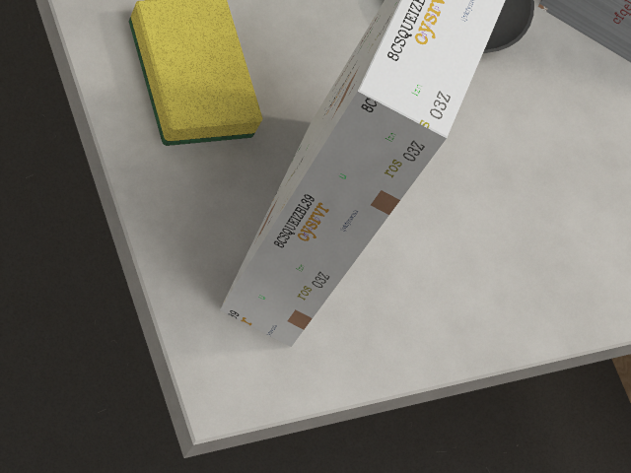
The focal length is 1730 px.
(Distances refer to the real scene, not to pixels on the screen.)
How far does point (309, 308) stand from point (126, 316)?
1.099 meters

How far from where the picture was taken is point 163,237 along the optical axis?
4.078ft

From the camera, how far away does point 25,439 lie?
7.003ft

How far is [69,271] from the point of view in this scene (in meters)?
2.259

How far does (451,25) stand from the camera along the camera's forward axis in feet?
3.356

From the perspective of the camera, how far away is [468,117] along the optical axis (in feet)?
4.527

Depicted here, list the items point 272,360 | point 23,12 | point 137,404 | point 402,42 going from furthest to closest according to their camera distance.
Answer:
point 23,12, point 137,404, point 272,360, point 402,42

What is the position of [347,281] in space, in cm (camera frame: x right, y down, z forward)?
(2.4, 3.3, 127.5)

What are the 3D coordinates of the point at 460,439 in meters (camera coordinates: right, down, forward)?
(0.195, 0.273, 2.326)

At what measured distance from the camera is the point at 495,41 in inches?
55.38

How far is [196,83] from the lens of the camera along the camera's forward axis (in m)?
1.281

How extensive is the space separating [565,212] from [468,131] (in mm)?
99

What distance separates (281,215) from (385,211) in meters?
0.078

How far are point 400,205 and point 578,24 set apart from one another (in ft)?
0.837

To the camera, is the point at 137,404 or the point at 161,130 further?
the point at 137,404

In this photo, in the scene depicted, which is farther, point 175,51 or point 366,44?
point 175,51

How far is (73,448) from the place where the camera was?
7.050 feet
